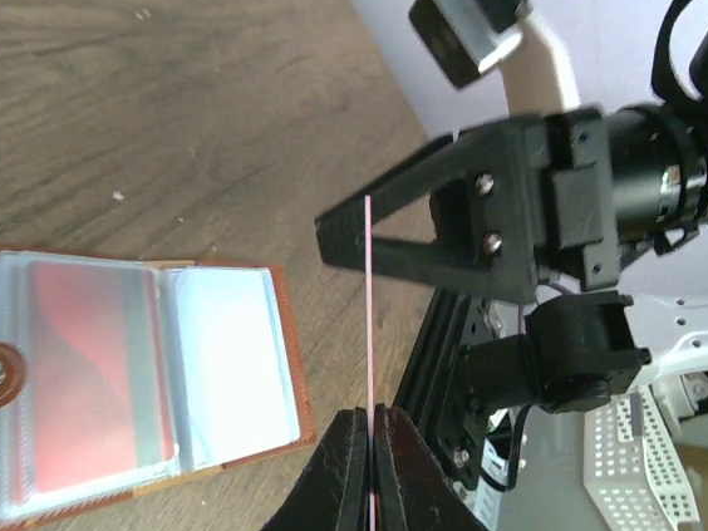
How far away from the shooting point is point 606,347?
14.33 inches

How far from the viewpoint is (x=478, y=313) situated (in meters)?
0.530

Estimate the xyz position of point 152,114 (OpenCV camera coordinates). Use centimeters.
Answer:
(-11.4, -8.6, 28.0)

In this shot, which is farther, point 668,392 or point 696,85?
point 668,392

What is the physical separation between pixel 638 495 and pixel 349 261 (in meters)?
0.618

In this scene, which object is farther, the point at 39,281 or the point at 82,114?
the point at 82,114

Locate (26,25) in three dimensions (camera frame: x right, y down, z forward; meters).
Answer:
(-0.157, -0.115, 0.237)

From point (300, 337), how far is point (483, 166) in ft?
0.613

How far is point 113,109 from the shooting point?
0.854ft

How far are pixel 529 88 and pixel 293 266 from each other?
0.624 feet

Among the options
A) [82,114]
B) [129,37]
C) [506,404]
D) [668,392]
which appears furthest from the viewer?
[668,392]

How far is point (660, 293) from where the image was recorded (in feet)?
2.285

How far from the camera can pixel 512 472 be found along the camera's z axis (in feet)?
1.546

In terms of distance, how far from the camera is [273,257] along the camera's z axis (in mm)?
320

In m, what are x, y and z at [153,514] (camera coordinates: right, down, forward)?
(-0.084, 0.105, 0.209)

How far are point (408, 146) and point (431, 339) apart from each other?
23.6cm

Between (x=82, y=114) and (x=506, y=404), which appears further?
(x=506, y=404)

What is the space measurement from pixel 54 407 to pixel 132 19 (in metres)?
0.227

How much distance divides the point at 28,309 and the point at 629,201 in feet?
0.767

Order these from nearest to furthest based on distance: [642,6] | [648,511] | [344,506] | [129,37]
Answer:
[344,506], [129,37], [642,6], [648,511]

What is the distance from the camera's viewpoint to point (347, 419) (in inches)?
3.36

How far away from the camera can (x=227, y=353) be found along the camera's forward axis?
0.248 m

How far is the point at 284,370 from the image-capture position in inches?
10.58
